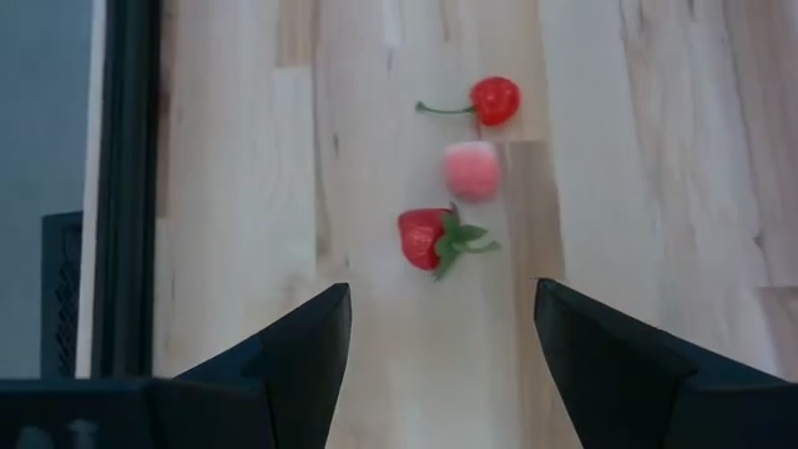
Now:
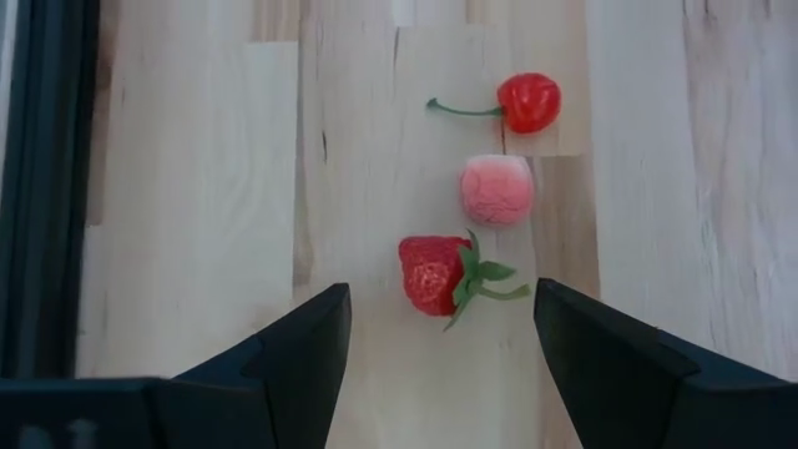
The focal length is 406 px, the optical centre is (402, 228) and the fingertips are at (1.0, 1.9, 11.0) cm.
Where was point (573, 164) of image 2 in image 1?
[535, 147]
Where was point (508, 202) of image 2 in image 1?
[481, 179]
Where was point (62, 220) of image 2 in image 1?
[139, 213]
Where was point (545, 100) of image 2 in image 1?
[507, 98]
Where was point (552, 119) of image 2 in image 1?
[514, 112]
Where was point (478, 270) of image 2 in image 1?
[458, 232]
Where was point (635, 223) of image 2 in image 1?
[589, 192]
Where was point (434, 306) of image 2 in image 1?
[423, 259]
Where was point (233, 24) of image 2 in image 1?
[261, 54]
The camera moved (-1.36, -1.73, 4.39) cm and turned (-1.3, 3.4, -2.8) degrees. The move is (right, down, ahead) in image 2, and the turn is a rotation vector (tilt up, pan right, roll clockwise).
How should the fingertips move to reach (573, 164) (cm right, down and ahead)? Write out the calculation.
Same point in image 1: (535, 147)
Lens distortion: small
With the camera's turn undone = (535, 147) rotated by (1.3, -3.4, 2.8) degrees = (513, 145)
Parallax in x = 513 - 573 = -60 px
Pixels from centre = 513 - 402 = 111 px
Depth = (focal length · move right - pixels from centre · move ahead) / parallax = (406 · (-1.36) - 111 · 4.39) / (-60) = (-552.16 - 487.29) / (-60) = -1039.45 / (-60) = 17.3 cm
Right of the camera = (x - centre x) · depth / focal length = (573 - 402) · 17.3 / 406 = 7.3 cm
Down from the camera = (y - centre y) · depth / focal length = (164 - 228) · 17.3 / 406 = -2.7 cm
From the fingertips = (right, down, depth) - fingertips = (7.3, -2.7, 17.3) - (1.0, 1.9, 11.0) = (6.3, -4.6, 6.3) cm
Between the fingers? no
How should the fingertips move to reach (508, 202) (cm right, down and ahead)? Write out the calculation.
Same point in image 1: (481, 179)
Lens distortion: small
With the camera's turn undone = (481, 179) rotated by (1.3, -3.4, 2.8) degrees = (459, 173)
Parallax in x = 459 - 508 = -49 px
Pixels from centre = 459 - 402 = 57 px
Depth = (focal length · move right - pixels from centre · move ahead) / parallax = (406 · (-1.36) - 57 · 4.39) / (-49) = (-552.16 - 250.23) / (-49) = -802.39 / (-49) = 16.4 cm
Right of the camera = (x - centre x) · depth / focal length = (508 - 402) · 16.4 / 406 = 4.3 cm
Down from the camera = (y - centre y) · depth / focal length = (202 - 228) · 16.4 / 406 = -1.1 cm
From the fingertips = (right, down, depth) - fingertips = (4.3, -1.1, 16.4) - (1.0, 1.9, 11.0) = (3.3, -3.0, 5.4) cm
Between the fingers? no
